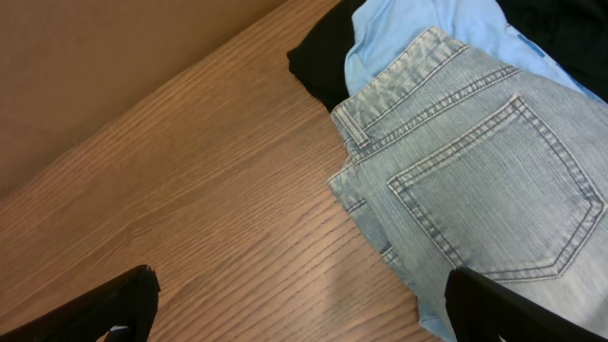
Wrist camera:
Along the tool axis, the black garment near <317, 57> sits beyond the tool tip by 29cm.
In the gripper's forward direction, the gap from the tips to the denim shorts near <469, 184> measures 16cm.
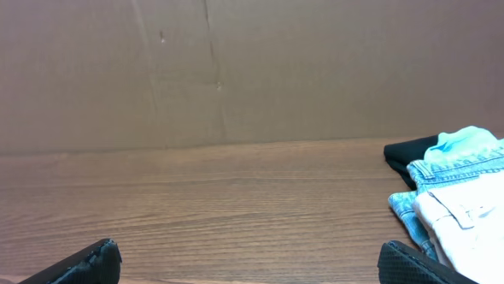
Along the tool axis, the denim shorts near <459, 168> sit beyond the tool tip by 25cm.
